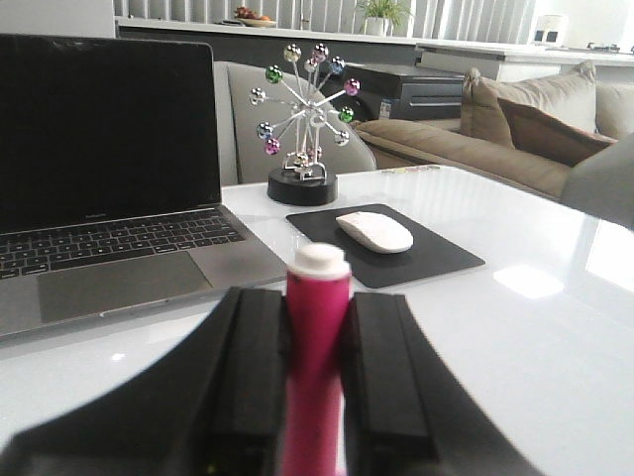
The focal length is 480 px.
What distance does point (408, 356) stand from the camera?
0.090m

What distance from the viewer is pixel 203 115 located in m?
0.608

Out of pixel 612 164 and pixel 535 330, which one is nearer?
pixel 535 330

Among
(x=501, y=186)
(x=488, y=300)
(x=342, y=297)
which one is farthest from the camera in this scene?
(x=501, y=186)

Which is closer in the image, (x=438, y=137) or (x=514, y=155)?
(x=514, y=155)

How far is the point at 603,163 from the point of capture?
90.5 centimetres

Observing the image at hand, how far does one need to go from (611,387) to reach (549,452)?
103 millimetres

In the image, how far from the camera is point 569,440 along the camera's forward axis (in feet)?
1.055

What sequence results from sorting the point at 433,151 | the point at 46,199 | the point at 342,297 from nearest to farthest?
the point at 342,297
the point at 46,199
the point at 433,151

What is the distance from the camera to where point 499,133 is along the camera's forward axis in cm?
159.8

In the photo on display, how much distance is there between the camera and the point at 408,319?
103 millimetres

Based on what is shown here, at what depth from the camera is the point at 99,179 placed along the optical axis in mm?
563

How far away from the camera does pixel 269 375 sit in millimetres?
84

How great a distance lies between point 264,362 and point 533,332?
0.412 m

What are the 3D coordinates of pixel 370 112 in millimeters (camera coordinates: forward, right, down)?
(1957, 214, -416)

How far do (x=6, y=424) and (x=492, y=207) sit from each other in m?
0.657

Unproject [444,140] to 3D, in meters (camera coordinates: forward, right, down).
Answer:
(1.493, 0.388, -0.232)

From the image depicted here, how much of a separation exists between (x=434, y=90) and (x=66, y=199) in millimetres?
1617

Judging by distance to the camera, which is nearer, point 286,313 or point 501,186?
point 286,313

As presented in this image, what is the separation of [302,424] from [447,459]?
5.4 centimetres

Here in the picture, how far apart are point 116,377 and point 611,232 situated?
656mm

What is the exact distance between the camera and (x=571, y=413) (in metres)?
0.347

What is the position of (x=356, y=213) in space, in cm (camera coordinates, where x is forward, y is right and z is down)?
(61.6, 4.9, -0.3)
